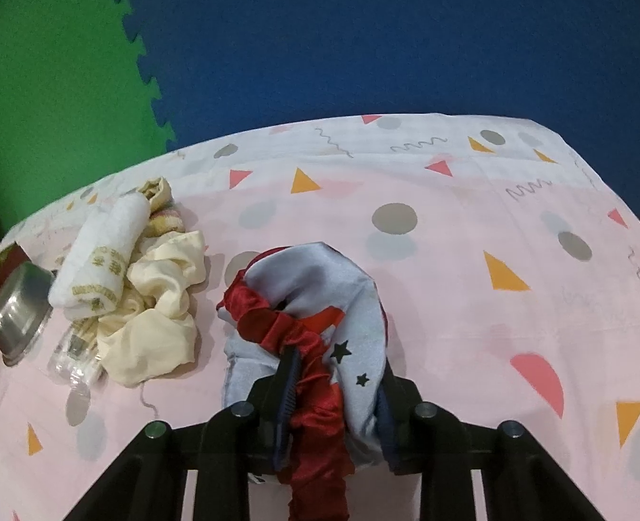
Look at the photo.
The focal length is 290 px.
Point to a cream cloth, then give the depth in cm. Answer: (158, 314), 13.3 centimetres
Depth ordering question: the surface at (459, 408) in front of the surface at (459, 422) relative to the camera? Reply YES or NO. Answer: NO
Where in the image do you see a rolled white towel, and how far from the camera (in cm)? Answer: (106, 257), 12.6 centimetres
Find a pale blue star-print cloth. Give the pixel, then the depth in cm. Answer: (353, 309), 10.7 centimetres
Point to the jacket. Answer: I can't spot any jacket.
